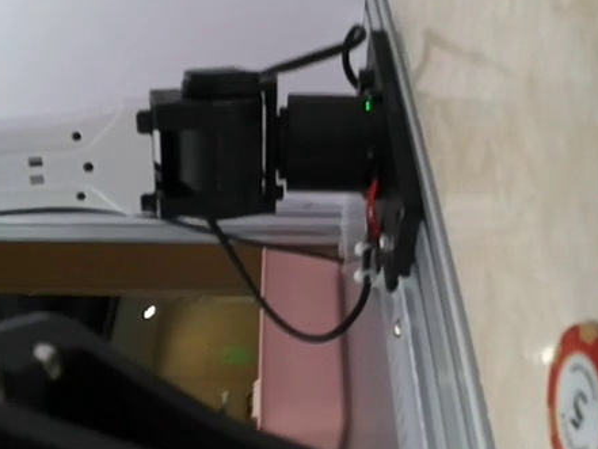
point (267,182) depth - 0.42 m
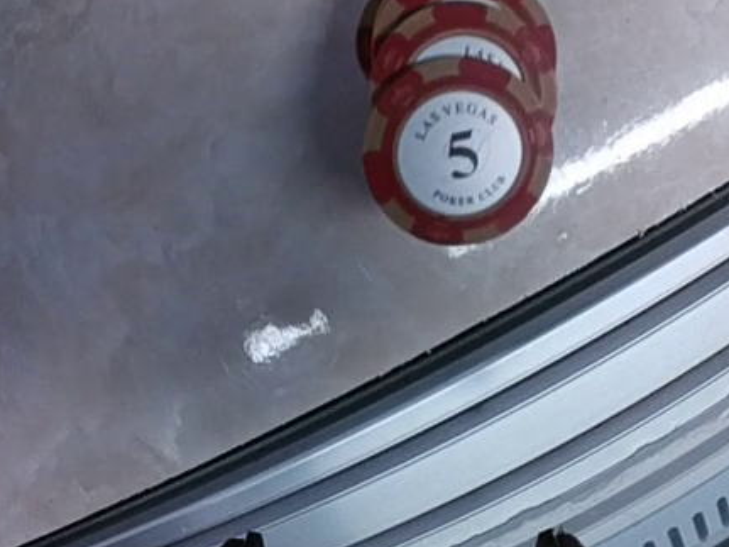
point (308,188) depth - 0.15 m
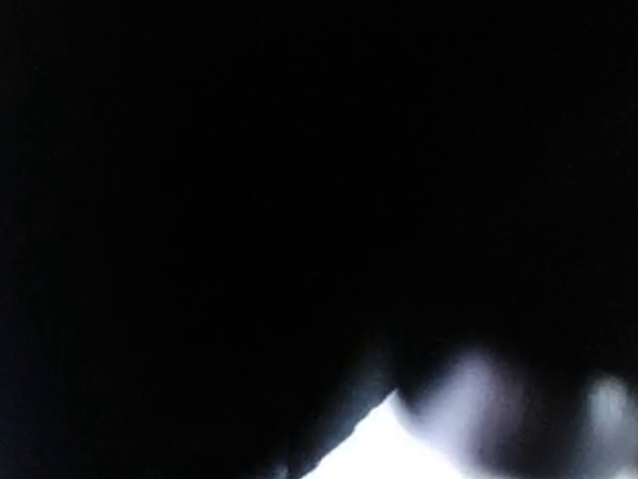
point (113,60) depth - 0.12 m
